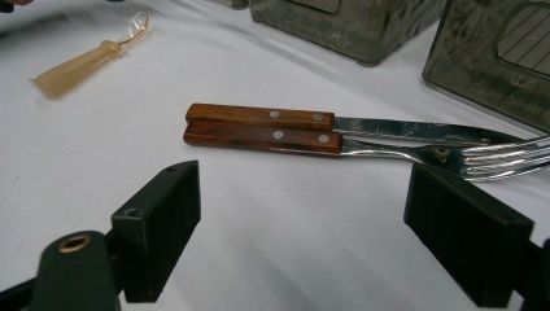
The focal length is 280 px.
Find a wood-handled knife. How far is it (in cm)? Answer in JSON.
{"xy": [260, 117], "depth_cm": 17.7}
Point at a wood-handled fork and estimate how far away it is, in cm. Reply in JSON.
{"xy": [260, 139], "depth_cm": 16.8}
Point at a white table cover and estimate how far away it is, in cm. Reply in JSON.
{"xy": [291, 258], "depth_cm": 12.8}
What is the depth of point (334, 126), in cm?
17.2
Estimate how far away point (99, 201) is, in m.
0.162
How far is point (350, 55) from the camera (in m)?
0.218
